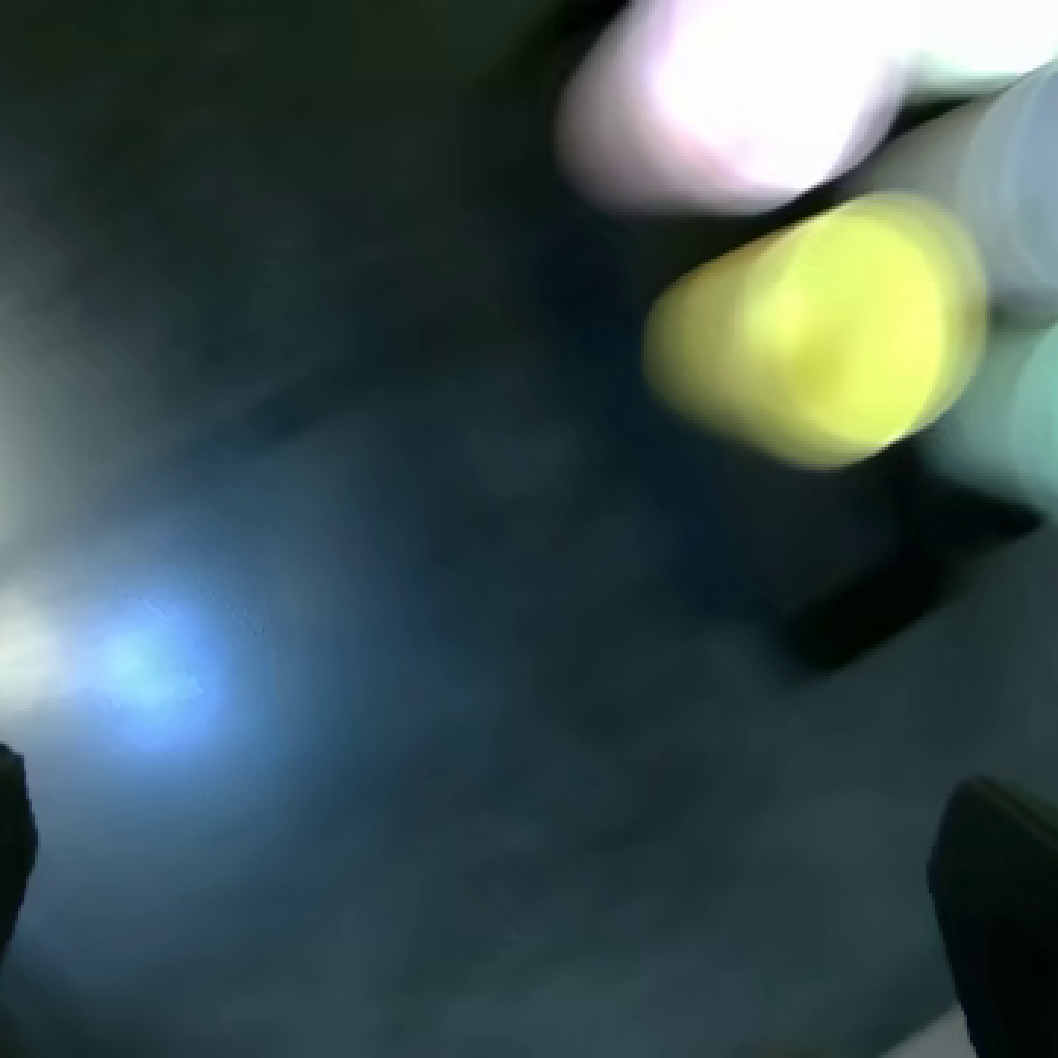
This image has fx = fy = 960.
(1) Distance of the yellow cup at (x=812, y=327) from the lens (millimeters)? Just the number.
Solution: 281
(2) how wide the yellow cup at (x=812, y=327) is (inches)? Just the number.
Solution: 2.9
